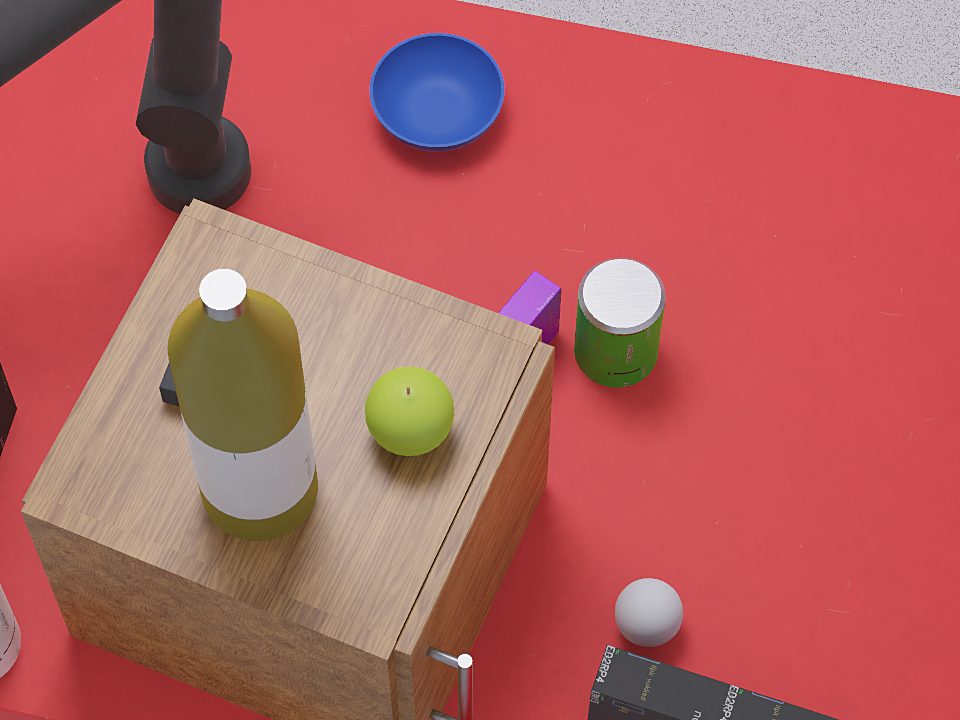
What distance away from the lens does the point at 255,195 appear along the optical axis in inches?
92.33

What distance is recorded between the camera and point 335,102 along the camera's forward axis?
2.391 metres

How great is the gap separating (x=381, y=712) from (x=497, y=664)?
0.185 m

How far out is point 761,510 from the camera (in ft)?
7.233

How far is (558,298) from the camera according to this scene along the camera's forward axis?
221.9cm

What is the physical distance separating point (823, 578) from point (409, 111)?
584mm

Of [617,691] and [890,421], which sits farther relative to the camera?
[890,421]

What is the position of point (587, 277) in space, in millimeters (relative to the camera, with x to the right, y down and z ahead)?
(91, -70, 2182)

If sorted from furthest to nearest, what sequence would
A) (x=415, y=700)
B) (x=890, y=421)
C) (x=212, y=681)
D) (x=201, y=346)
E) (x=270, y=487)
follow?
(x=890, y=421)
(x=212, y=681)
(x=415, y=700)
(x=270, y=487)
(x=201, y=346)

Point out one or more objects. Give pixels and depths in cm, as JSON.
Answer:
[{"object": "ball", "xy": [648, 612], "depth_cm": 210.4}, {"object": "bowl", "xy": [437, 91], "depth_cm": 239.1}]

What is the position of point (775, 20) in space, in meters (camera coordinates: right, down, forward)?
(0.384, -0.442, 3.348)

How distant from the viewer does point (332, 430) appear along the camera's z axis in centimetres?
195.1

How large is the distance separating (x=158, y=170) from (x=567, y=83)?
390 mm

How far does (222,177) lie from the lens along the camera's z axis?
7.589ft

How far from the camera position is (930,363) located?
226.8cm

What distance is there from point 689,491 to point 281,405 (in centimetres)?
57.8

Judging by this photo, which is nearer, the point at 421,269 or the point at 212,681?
the point at 212,681

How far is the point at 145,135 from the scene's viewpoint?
2229 mm
